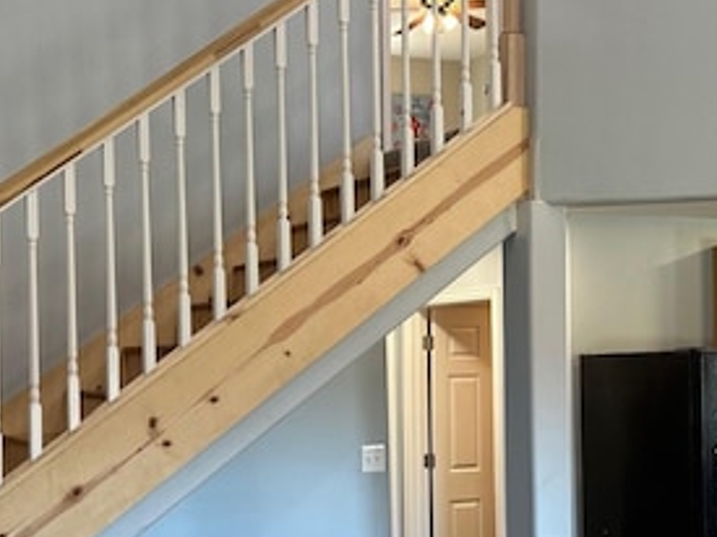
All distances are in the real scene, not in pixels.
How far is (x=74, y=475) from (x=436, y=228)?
1.47 metres

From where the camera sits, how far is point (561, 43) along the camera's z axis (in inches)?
159

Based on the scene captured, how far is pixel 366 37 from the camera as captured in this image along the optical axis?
16.5ft

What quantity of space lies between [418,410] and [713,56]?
11.0ft

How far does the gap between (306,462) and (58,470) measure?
1888 millimetres

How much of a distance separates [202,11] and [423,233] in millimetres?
1580

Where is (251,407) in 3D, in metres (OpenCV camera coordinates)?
(-0.32, 0.42, 3.29)

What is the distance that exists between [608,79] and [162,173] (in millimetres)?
1676

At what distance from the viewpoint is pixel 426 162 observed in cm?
378

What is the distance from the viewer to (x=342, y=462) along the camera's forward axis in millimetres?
4799

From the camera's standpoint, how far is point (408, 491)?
22.4 feet

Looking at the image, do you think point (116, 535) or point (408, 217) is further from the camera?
point (408, 217)

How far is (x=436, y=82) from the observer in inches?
146

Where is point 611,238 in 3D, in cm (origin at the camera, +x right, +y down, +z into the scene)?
(122, -13, 574)

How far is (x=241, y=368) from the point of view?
327 cm

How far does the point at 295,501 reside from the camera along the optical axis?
15.4 ft

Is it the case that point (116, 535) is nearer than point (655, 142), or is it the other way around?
point (116, 535)

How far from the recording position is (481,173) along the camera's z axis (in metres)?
3.90

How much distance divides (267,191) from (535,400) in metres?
1.49

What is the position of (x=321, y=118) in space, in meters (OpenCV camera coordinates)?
(-0.17, -0.64, 4.90)
